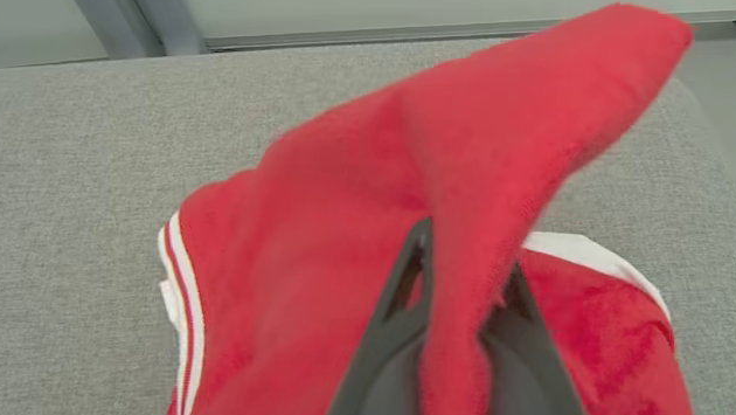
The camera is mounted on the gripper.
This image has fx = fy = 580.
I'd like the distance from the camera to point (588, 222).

Around 26.4 cm

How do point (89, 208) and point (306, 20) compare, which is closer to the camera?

Point (89, 208)

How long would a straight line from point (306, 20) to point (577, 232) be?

Around 51.5 cm

